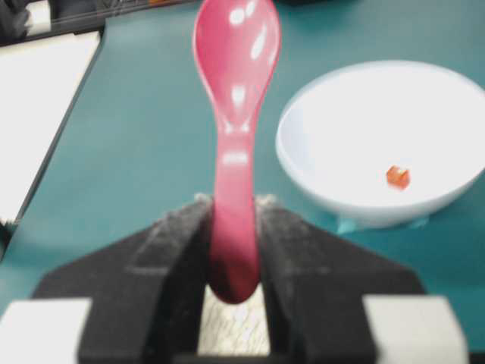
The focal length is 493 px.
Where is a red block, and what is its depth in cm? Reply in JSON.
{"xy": [397, 176], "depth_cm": 38.3}
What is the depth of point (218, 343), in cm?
30.9
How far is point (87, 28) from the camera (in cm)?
76.5
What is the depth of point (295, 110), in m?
0.404
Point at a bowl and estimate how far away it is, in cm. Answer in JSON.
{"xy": [341, 128], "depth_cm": 42.7}
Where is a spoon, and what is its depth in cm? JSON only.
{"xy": [235, 113], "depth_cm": 17.6}
